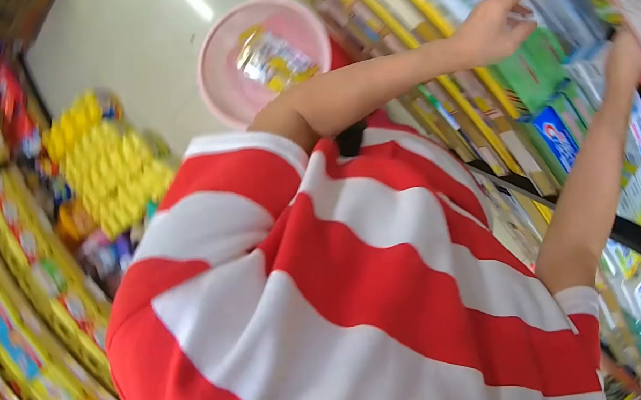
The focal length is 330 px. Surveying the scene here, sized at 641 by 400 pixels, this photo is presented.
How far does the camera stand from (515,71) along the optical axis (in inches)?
15.48

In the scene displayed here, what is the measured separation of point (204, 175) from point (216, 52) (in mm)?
719

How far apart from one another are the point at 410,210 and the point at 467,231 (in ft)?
0.30

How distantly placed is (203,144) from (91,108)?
4.154ft

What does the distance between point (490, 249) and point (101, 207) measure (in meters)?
1.51

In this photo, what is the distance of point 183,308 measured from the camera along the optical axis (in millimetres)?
121

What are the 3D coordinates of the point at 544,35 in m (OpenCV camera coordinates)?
(0.337, -0.252, 0.372)

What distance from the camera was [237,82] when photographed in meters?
0.81

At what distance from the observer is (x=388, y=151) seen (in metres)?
0.35

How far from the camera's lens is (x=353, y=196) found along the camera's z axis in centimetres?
22.1

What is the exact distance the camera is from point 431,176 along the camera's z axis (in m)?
0.35

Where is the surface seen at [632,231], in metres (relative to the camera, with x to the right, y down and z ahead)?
(0.400, 0.053, 0.285)

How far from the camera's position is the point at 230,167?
0.745 ft

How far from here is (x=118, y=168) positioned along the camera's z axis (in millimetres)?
1173

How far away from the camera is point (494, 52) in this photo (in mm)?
289

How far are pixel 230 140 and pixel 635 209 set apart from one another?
0.63 meters

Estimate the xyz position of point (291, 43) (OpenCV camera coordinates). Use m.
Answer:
(-0.081, -0.377, 0.739)
